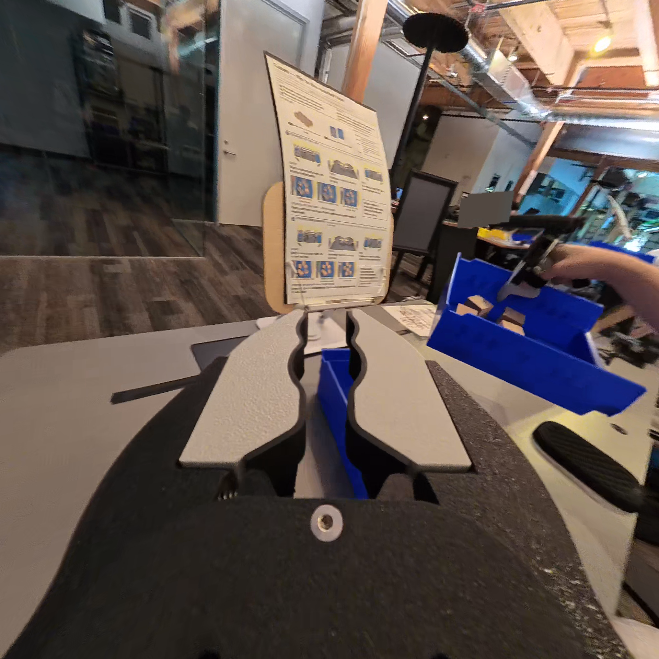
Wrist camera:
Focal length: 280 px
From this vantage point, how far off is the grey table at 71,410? 39.9 cm
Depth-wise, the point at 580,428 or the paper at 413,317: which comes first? the point at 580,428
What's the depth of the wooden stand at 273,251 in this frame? 49.7 cm
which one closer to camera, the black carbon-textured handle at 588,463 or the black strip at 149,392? the black strip
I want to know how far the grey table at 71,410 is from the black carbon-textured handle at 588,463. 91.2 cm
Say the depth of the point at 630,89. 398.3 cm
